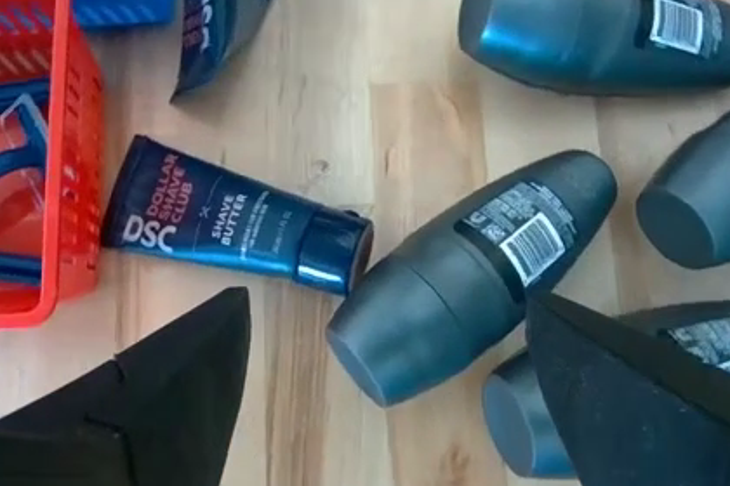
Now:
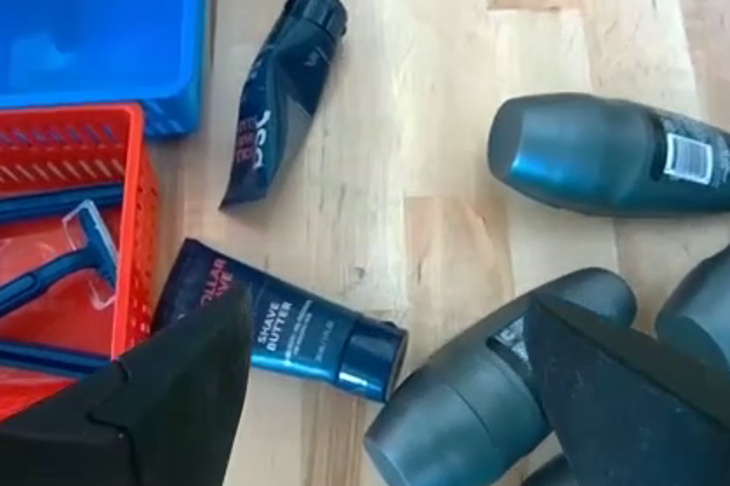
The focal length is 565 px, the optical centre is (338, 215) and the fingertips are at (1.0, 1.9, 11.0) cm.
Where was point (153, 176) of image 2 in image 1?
[96, 65]
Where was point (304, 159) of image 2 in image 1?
[261, 46]
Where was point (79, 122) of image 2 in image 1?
[6, 0]
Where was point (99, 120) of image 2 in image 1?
out of view
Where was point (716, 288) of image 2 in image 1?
[704, 162]
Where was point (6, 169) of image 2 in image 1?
out of view
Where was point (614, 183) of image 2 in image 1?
[593, 54]
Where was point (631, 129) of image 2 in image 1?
out of view
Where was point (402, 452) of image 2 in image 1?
[365, 342]
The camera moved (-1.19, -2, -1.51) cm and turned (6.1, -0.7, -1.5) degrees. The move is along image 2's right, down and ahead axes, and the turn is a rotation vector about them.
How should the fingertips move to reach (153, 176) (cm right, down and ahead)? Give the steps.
Match in image 1: (96, 65)
Lens distortion: small
Corrected for the turn = (96, 65) rotated by (-6.1, 0.7, 1.5) degrees = (113, 122)
Shift in y = 122 - 176 = -54 px
Pixels from centre = 122 - 215 = -93 px
Depth = (focal length * move down - pixels from centre * move ahead) / shift = (565 * (-2) - (-93) * (-1.51)) / (-54) = (-1130 - 140.43) / (-54) = -1270.43 / (-54) = 23.5 cm
Right of the camera = (x - centre x) * depth / focal length = (153 - 338) * 23.5 / 565 = -7.7 cm
Down from the camera = (y - centre y) * depth / focal length = (176 - 215) * 23.5 / 565 = -1.6 cm
Offset = (right, down, depth) - fingertips = (-7.7, -1.6, 23.5) - (1.0, 1.9, 11.0) = (-8.7, -3.5, 12.5) cm
Between the fingers? no
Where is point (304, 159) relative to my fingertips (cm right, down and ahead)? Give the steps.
Match in image 1: (261, 46)
Lens distortion: small
Corrected for the turn = (261, 46) rotated by (-6.1, 0.7, 1.5) degrees = (273, 108)
Shift in y = 108 - 159 = -51 px
Pixels from centre = 108 - 215 = -107 px
Depth = (focal length * move down - pixels from centre * move ahead) / shift = (565 * (-2) - (-107) * (-1.51)) / (-51) = (-1130 - 161.57) / (-51) = -1291.57 / (-51) = 25.3 cm
Right of the camera = (x - centre x) * depth / focal length = (304 - 338) * 25.3 / 565 = -1.5 cm
Down from the camera = (y - centre y) * depth / focal length = (159 - 215) * 25.3 / 565 = -2.5 cm
Offset = (right, down, depth) - fingertips = (-1.5, -2.5, 25.3) - (1.0, 1.9, 11.0) = (-2.5, -4.4, 14.3) cm
Between the fingers? no
